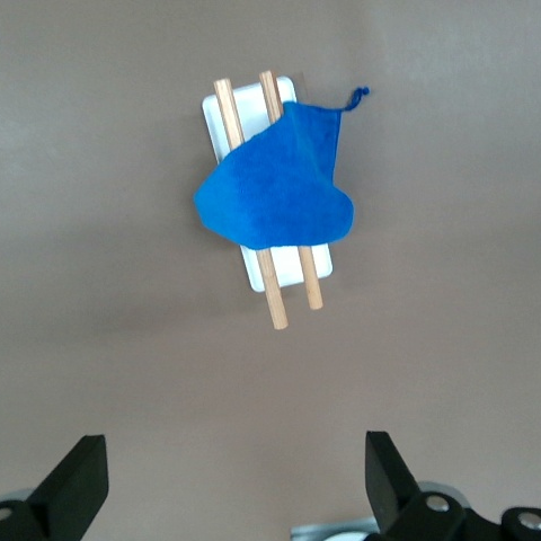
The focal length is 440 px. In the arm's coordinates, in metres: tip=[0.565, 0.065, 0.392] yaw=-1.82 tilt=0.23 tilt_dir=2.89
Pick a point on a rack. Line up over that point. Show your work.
Rack: at (309, 282)
Where the gripper would land: (255, 253)
Error right in the picture ≈ 0.055 m
Error up in the picture ≈ -0.042 m
Picture right, in the arm's axes = (cos(yaw), sin(yaw)) = (cos(-1.82), sin(-1.82)) = (-0.247, -0.969)
Picture up, in the arm's axes = (-sin(yaw), cos(yaw)) = (0.969, -0.247)
Move = error right × picture right + error up × picture up = 0.055 × (-0.247, -0.969) + (-0.042) × (0.969, -0.247) = (-0.054, -0.043) m
Target = tip + move = (0.565, 0.065) + (-0.054, -0.043) = (0.511, 0.022) m
Length of the move = √((-0.054)² + (-0.043)²) = 0.069 m
Already lined up (within 0.02 m)? 0.069 ≥ 0.02, so no
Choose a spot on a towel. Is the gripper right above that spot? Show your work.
Towel: at (273, 191)
Where the gripper would land: (255, 253)
Error right in the picture ≈ 0.018 m
Error up in the picture ≈ 0.059 m
Picture right, in the arm's axes = (cos(yaw), sin(yaw)) = (cos(-1.82), sin(-1.82)) = (-0.247, -0.969)
Picture up, in the arm's axes = (-sin(yaw), cos(yaw)) = (0.969, -0.247)
Move = error right × picture right + error up × picture up = 0.018 × (-0.247, -0.969) + 0.059 × (0.969, -0.247) = (0.053, -0.032) m
Target = tip + move = (0.565, 0.065) + (0.053, -0.032) = (0.618, 0.033) m
Length of the move = √(0.053² + (-0.032)²) = 0.062 m
Lined up (within 0.02 m)? 0.062 ≥ 0.02, so no
